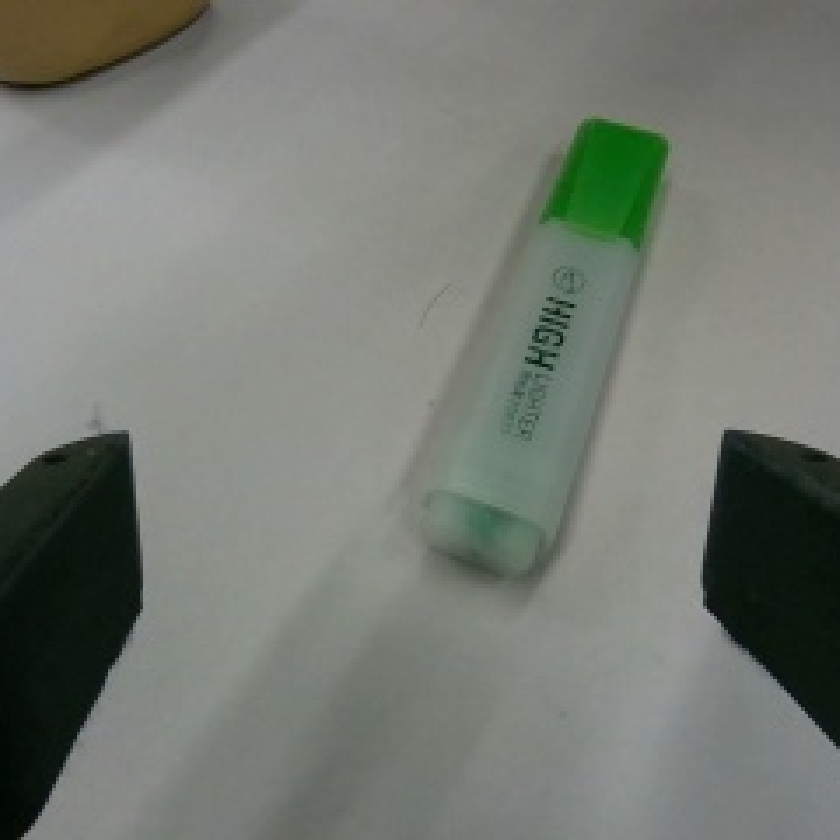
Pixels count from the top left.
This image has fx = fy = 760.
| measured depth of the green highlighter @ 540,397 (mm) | 145 |
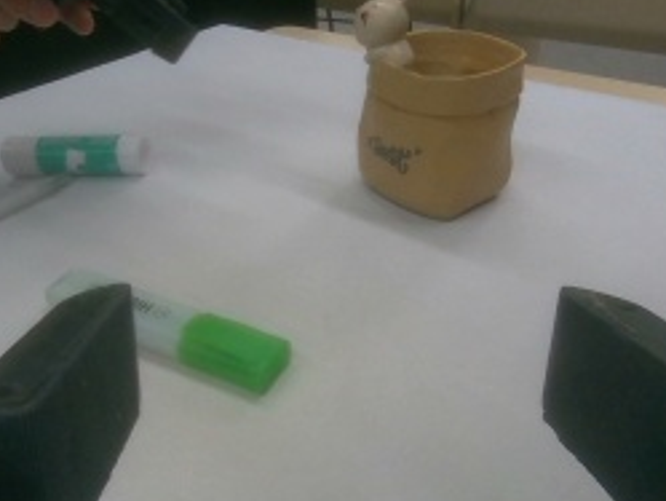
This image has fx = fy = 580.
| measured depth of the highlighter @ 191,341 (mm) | 232 |
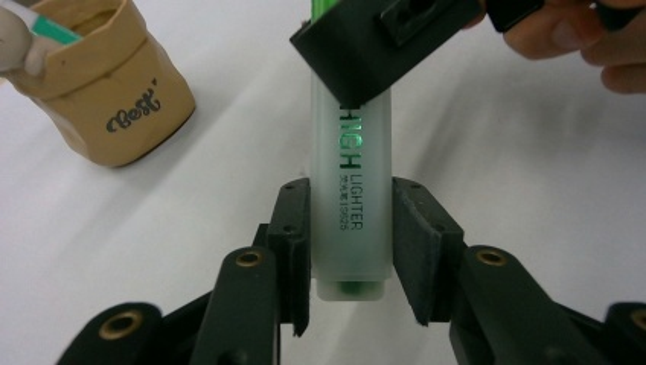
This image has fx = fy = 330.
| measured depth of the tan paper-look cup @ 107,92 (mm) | 175 |
